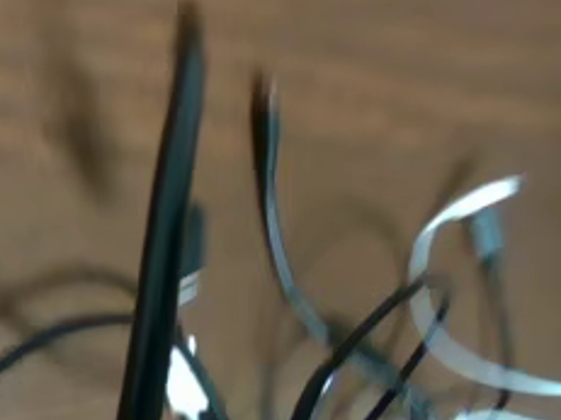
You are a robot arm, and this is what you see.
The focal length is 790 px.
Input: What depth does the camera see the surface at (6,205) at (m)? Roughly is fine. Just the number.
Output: 0.22
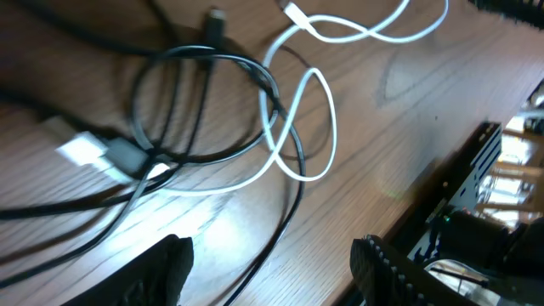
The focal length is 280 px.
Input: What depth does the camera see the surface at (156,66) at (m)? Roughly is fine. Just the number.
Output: 0.15
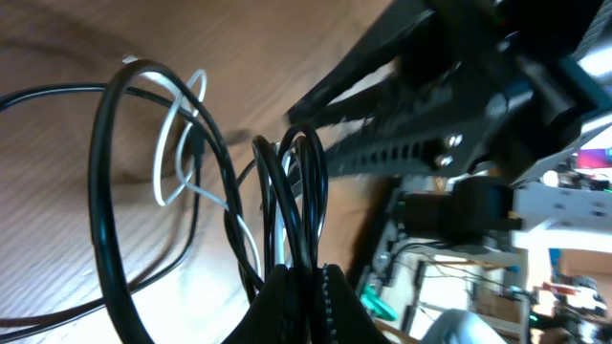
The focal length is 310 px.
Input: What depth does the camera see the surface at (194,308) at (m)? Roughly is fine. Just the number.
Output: 0.24
